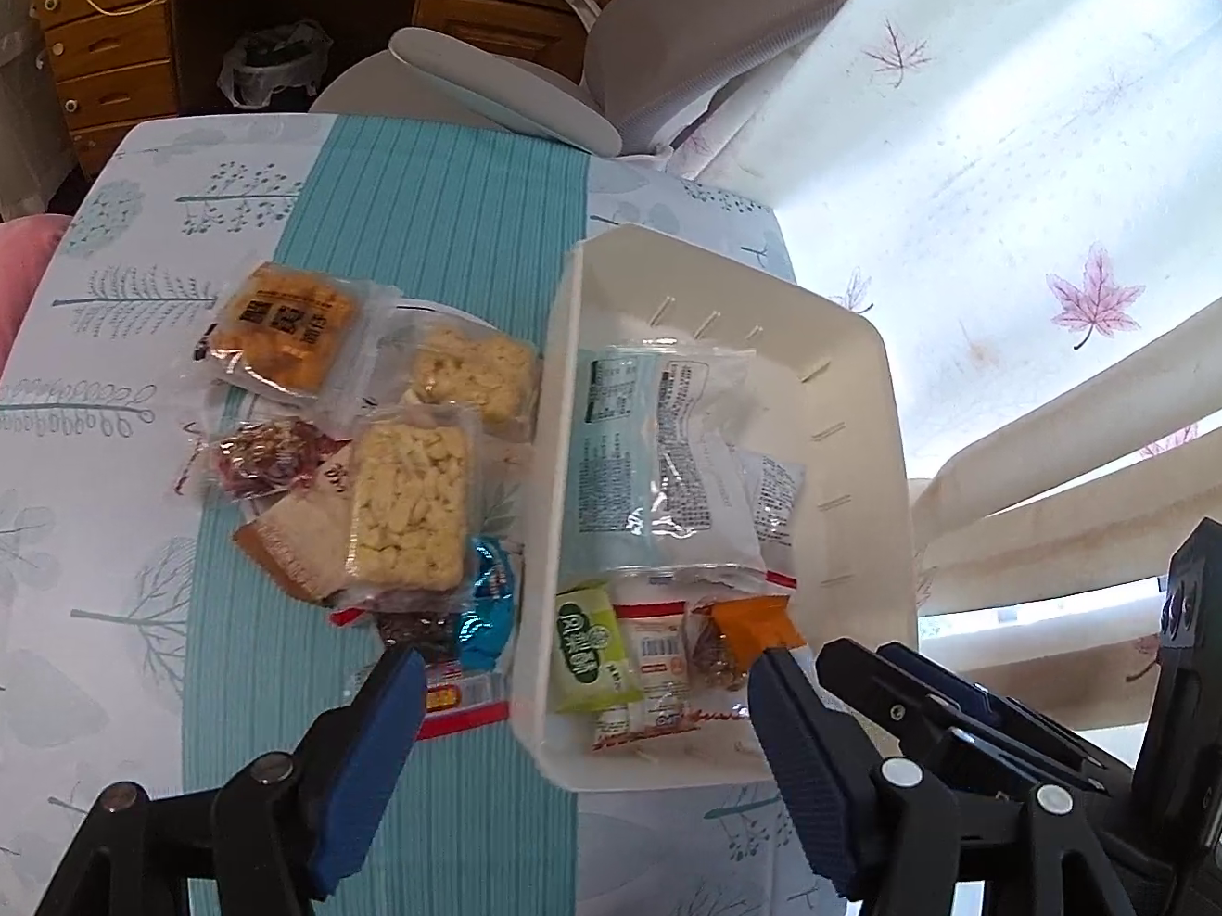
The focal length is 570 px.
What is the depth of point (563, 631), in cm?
30.8
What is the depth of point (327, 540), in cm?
28.5
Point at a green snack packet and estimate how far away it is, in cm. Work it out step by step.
Location: (591, 670)
Edge pixels: (568, 591), (601, 710)
Apparent size = sqrt((601 - 568)**2 + (710 - 591)**2) = 123 px
True size ~ 6.9 cm
Depth = focal length * true size / apparent size = 570 * 6.9 / 123 = 32.0 cm
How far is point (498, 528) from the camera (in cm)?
33.4
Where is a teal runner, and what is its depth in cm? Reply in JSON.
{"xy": [457, 913], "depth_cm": 26.5}
